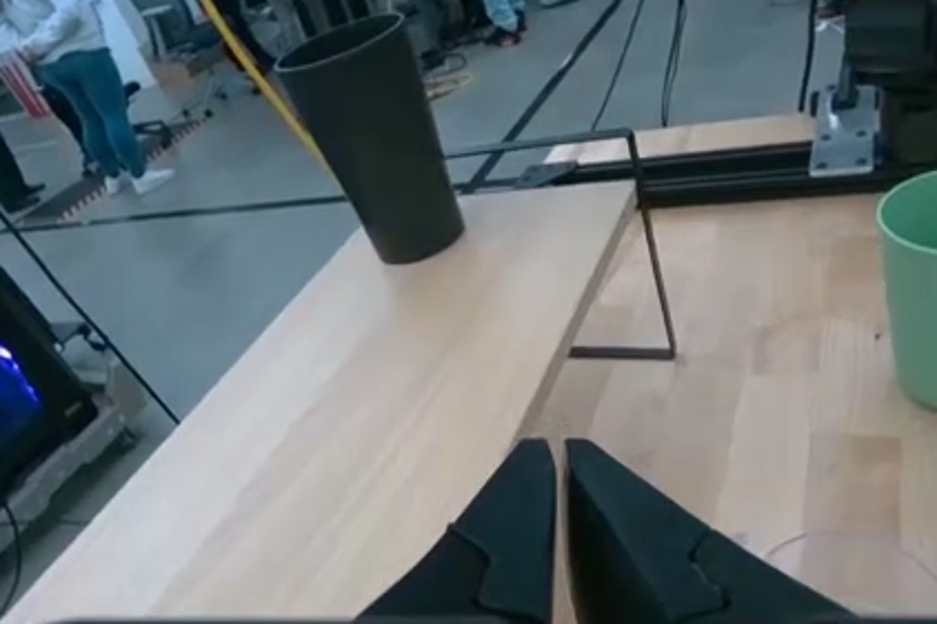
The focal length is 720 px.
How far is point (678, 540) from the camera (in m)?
0.072
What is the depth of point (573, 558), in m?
0.095
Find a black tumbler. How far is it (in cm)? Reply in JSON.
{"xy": [349, 76], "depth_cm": 37.3}
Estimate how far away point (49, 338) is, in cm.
204.6
